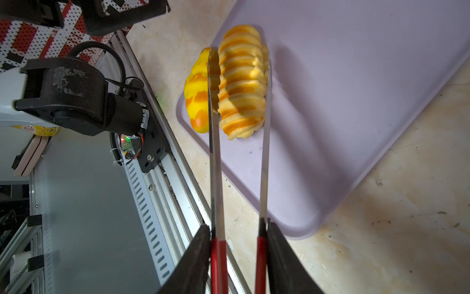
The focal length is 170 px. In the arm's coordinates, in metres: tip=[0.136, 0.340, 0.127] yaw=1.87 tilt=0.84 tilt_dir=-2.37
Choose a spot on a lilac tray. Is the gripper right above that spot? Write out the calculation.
Lilac tray: at (364, 58)
Spot straight below the gripper: (236, 237)
Error right in the image ≈ 0.103 m
Error up in the image ≈ 0.154 m
Image right, in the arm's axes = (cos(yaw), sin(yaw)) = (cos(1.87), sin(1.87)) = (-0.295, 0.956)
Image up, in the arm's axes = (-sin(yaw), cos(yaw)) = (-0.956, -0.295)
Move = error right * image right + error up * image up = 0.103 * (-0.295, 0.956) + 0.154 * (-0.956, -0.295) = (-0.178, 0.053) m
Goal = tip + move = (0.136, 0.340) + (-0.178, 0.053) = (-0.042, 0.393) m
Length of the move = sqrt((-0.178)^2 + 0.053^2) = 0.186 m
Lined up (within 0.02 m)? 0.186 >= 0.02, so no
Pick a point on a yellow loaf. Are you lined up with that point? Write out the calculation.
Yellow loaf: at (242, 52)
Spot straight below the gripper: (236, 237)
Error right in the image ≈ -0.025 m (measured in the arm's xy plane; from this camera angle, the point appears right of the landing spot)
Error up in the image ≈ 0.180 m
Image right, in the arm's axes = (cos(yaw), sin(yaw)) = (cos(1.87), sin(1.87)) = (-0.295, 0.956)
Image up, in the arm's axes = (-sin(yaw), cos(yaw)) = (-0.956, -0.295)
Move = error right * image right + error up * image up = -0.025 * (-0.295, 0.956) + 0.180 * (-0.956, -0.295) = (-0.165, -0.077) m
Goal = tip + move = (0.136, 0.340) + (-0.165, -0.077) = (-0.029, 0.263) m
Length of the move = sqrt((-0.165)^2 + (-0.077)^2) = 0.182 m
Lined up (within 0.02 m)? 0.182 >= 0.02, so no
